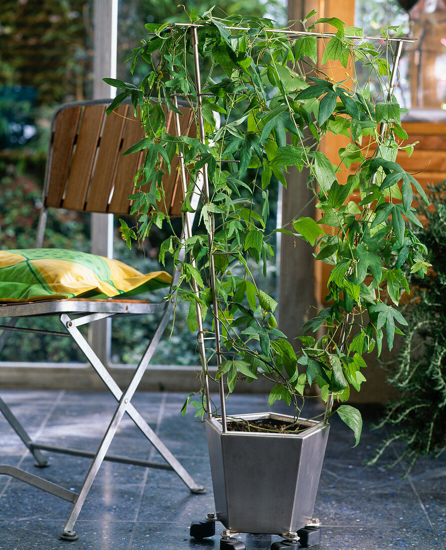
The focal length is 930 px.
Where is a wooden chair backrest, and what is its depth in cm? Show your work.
Location: (102, 159)
Edges: (48, 161), (177, 157)
Size in the image = √((177 - 48)² + (161 - 157)²) = 129 px
Physical size ≈ 29.3 cm
Distance from the camera = focal length × physical size / size in the image = 930 × 29.3 / 129 = 211.2 cm
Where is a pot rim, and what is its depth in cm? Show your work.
Location: (268, 415)
Edges: (205, 419), (329, 426)
Size in the image = √((329 - 205)² + (426 - 419)²) = 124 px
Physical size ≈ 23.0 cm
Distance from the camera = focal length × physical size / size in the image = 930 × 23.0 / 124 = 172.5 cm
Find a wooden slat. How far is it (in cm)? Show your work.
Location: (178, 187)
Edges: (174, 216), (189, 109)
Size in the image = √((189 - 174)² + (216 - 109)²) = 108 px
Physical size ≈ 22.8 cm
Distance from the camera = focal length × physical size / size in the image = 930 × 22.8 / 108 = 196.3 cm
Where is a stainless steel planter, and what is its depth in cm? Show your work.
Location: (265, 475)
Edges: (214, 498), (324, 449)
Size in the image = √((324 - 214)² + (498 - 449)²) = 120 px
Physical size ≈ 21.7 cm
Distance from the camera = focal length × physical size / size in the image = 930 × 21.7 / 120 = 168.2 cm
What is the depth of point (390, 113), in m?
1.573
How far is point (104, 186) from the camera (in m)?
2.104
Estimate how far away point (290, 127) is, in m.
1.561
